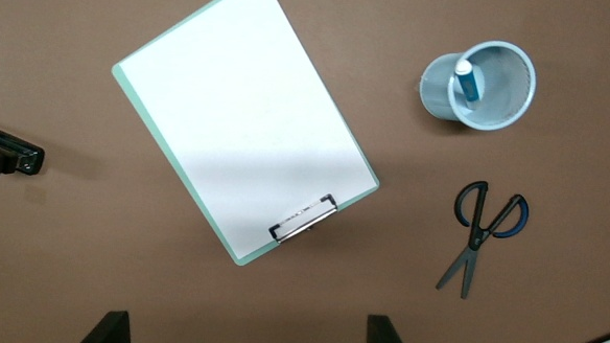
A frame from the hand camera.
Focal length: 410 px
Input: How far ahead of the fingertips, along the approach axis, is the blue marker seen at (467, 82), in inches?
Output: 10.6
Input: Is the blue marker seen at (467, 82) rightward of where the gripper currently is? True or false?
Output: true
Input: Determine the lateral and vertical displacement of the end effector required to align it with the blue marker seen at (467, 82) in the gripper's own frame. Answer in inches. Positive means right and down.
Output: (8.3, -5.0)
